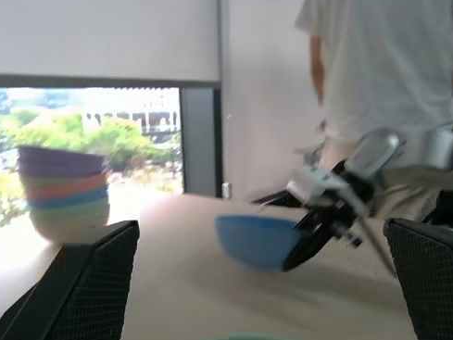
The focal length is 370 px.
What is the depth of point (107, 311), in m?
0.08
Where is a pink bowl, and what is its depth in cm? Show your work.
Location: (85, 184)
Edge pixels: (27, 198), (106, 179)
Apparent size = sqrt((106 - 27)^2 + (198 - 179)^2) = 81 px
True size ≈ 12.7 cm
Depth = focal length * true size / apparent size = 370 * 12.7 / 81 = 58.0 cm
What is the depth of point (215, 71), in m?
1.32
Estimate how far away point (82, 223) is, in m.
0.58
